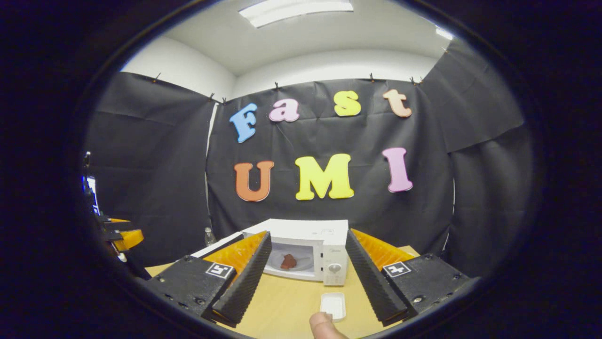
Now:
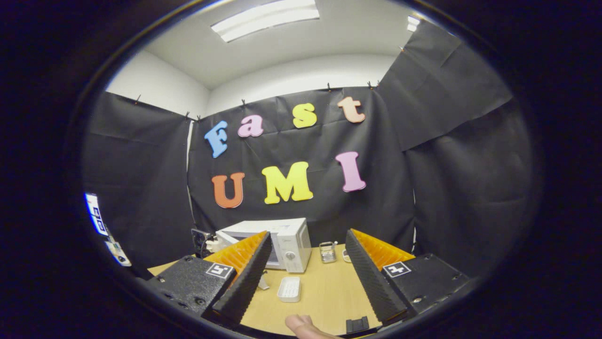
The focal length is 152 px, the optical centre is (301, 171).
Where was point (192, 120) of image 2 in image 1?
[216, 102]
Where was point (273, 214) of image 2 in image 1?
[304, 212]
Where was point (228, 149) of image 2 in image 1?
[257, 134]
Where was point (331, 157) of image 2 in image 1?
[377, 152]
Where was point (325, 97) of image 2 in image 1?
[368, 87]
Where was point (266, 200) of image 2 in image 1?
[298, 196]
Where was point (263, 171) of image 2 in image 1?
[297, 161]
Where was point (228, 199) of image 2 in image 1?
[252, 191]
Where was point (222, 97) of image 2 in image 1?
[251, 82]
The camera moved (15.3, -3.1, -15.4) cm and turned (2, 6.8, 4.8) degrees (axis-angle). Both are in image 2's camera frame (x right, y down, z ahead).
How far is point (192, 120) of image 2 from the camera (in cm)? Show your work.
Match in image 1: (216, 102)
Lens distortion: too large to triangulate
Depth by eye ≈ 125.1 cm
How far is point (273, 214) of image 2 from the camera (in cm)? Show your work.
Match in image 1: (304, 212)
Lens distortion: too large to triangulate
Depth by eye ≈ 108.2 cm
